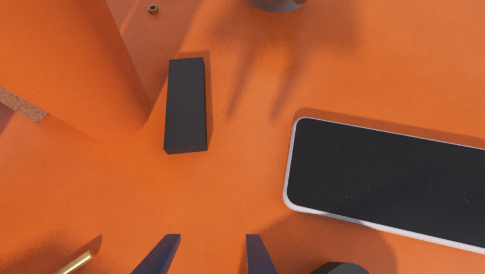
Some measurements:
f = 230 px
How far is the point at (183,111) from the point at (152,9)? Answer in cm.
15 centimetres
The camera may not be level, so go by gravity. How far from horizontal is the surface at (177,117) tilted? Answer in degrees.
0°
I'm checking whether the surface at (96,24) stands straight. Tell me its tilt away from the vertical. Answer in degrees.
6°
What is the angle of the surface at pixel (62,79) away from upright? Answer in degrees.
6°
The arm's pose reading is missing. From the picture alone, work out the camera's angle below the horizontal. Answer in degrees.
63°
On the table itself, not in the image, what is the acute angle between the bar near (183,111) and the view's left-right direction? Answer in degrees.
84°
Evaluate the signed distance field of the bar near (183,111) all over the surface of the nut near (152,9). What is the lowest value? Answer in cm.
8 centimetres
